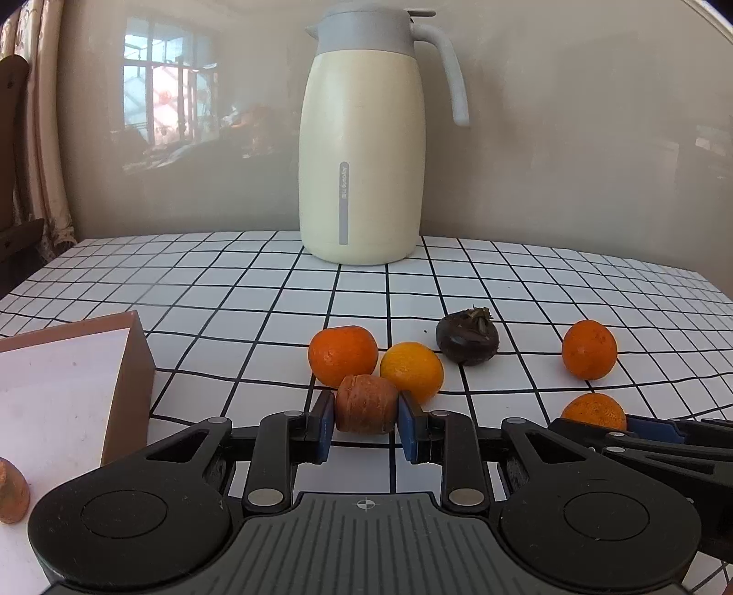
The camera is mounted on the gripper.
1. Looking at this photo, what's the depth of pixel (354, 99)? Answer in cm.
About 26.5cm from the camera.
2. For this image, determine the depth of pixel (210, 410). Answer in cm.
It's 18.1cm away.
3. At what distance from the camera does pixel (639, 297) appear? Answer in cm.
32.1cm.
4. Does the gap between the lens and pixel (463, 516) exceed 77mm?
No
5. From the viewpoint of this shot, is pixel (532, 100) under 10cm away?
No
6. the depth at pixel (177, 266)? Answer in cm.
Roughly 34.4cm from the viewpoint.
